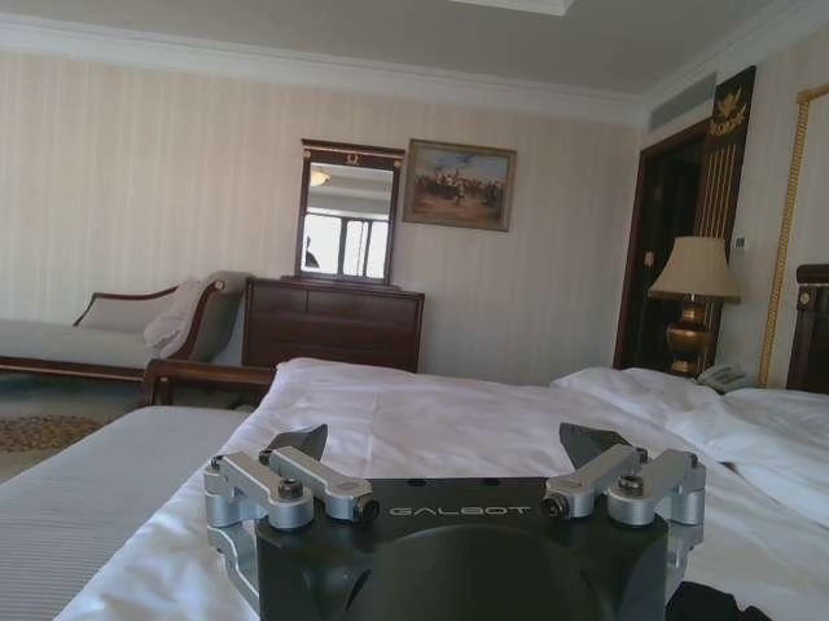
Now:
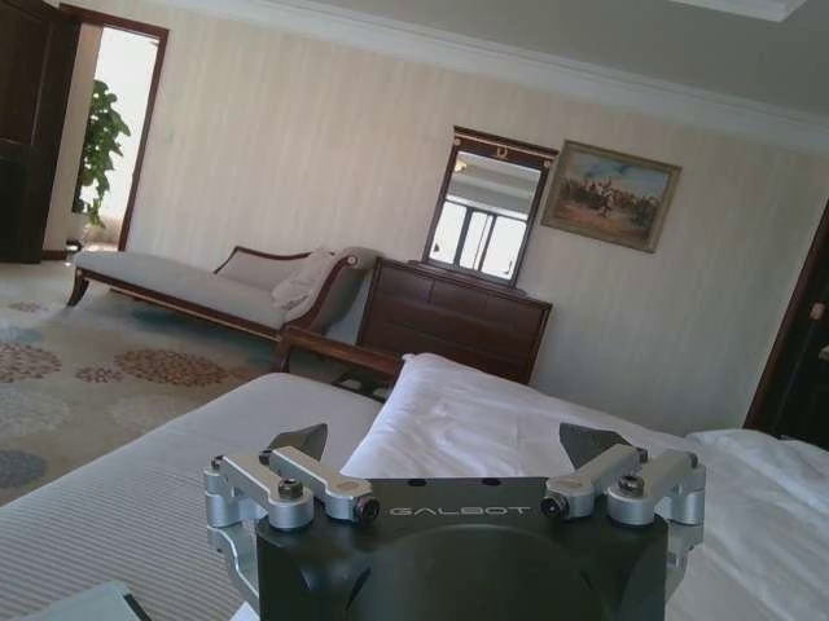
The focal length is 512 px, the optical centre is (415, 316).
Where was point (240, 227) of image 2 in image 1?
[95, 273]
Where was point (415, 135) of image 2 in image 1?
[265, 153]
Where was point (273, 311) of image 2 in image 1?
[146, 352]
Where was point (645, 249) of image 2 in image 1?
[500, 228]
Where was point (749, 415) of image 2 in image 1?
[615, 362]
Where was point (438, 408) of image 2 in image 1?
[300, 401]
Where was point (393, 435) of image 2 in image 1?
[248, 431]
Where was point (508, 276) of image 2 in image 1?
[380, 275]
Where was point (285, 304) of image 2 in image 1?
[158, 343]
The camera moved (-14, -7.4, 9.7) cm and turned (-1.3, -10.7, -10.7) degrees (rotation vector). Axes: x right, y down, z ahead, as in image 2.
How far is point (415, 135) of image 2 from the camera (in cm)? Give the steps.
Same point in image 1: (265, 153)
Lens distortion: small
Corrected for the turn = (265, 153) rotated by (1.3, 10.7, 10.7) degrees = (396, 130)
Shift in x = 396 − 415 = -19 px
Pixels from centre = 396 − 415 = -19 px
Depth = (focal length × move right − pixels from centre × move ahead) ÷ shift = (512 × (-14) − (-19) × 9.7) ÷ (-19) = (-7168 − (-184.3)) ÷ (-19) = -6983.7 ÷ (-19) = 367.6 cm
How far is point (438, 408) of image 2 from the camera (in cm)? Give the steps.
Same point in image 1: (300, 401)
Lens distortion: small
Corrected for the turn = (300, 401) rotated by (1.3, 10.7, 10.7) degrees = (385, 374)
Shift in x = 385 − 438 = -53 px
Pixels from centre = 385 − 415 = -30 px
Depth = (focal length × move right − pixels from centre × move ahead) ÷ shift = (512 × (-14) − (-30) × 9.7) ÷ (-53) = (-7168 − (-291)) ÷ (-53) = -6877 ÷ (-53) = 129.8 cm
